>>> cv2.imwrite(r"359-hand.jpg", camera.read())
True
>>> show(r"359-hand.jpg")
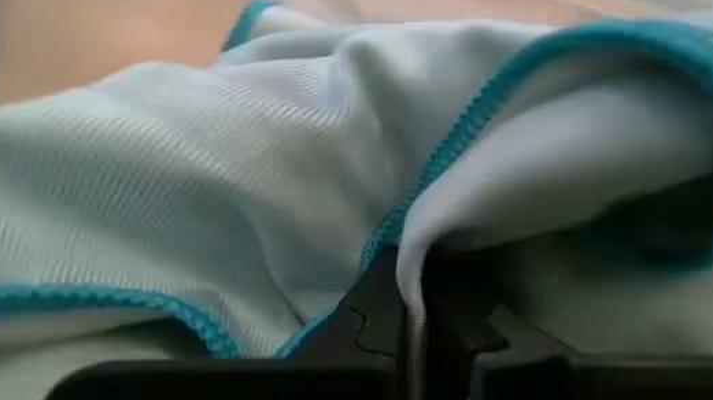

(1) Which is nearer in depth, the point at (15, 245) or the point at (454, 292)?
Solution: That's the point at (454, 292).
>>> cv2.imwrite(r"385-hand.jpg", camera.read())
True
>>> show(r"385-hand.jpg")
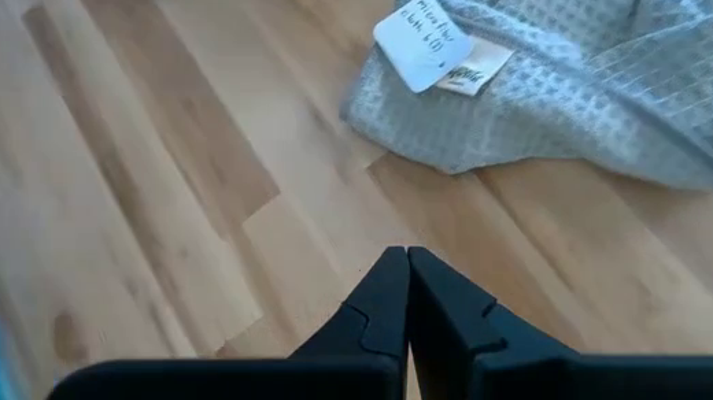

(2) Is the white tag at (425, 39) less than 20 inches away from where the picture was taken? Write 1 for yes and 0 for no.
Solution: 1
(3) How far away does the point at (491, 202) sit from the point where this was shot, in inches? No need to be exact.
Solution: 9 inches, roughly.
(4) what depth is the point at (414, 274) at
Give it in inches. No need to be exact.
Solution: Roughly 3 inches.
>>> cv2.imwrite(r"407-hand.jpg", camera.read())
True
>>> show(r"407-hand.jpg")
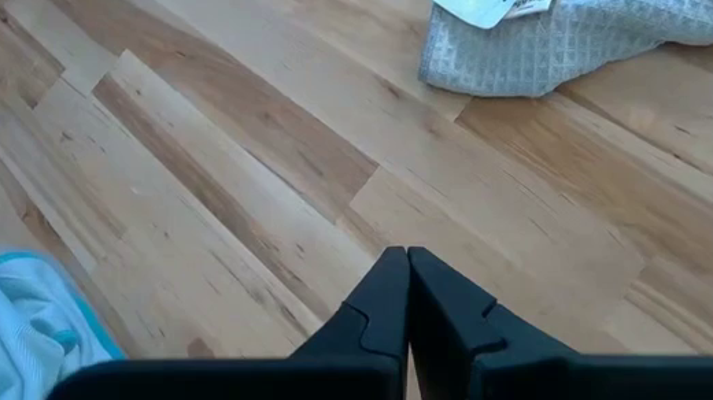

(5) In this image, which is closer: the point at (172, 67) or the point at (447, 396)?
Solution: The point at (447, 396) is closer to the camera.
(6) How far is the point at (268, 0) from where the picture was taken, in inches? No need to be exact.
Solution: It's 12 inches away.
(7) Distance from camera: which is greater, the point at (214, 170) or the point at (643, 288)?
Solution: I'd go with the point at (214, 170).
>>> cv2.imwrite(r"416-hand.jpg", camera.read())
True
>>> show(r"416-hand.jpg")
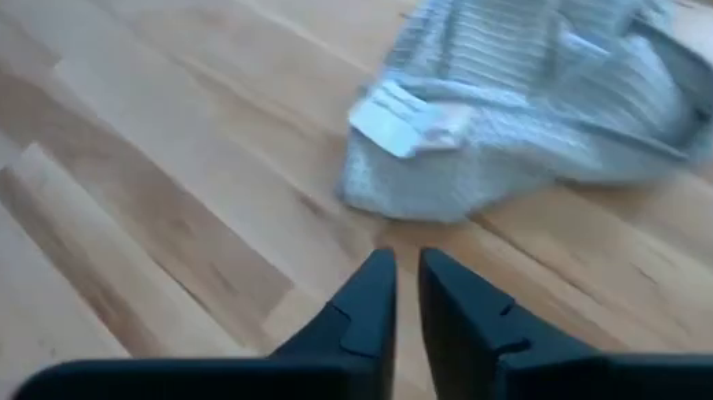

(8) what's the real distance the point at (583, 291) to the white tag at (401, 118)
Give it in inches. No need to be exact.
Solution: That's roughly 5 inches.
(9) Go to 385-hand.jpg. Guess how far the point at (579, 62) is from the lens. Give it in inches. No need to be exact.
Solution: It's 8 inches away.
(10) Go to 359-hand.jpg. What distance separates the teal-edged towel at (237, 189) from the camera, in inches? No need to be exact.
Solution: 4 inches or so.
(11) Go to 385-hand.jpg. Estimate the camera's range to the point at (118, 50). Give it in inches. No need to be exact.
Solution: It's roughly 12 inches from the lens.
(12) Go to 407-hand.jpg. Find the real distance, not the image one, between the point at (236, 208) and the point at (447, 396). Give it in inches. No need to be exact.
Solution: About 9 inches.
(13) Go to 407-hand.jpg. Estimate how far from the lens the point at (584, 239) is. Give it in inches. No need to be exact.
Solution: The depth is 8 inches.
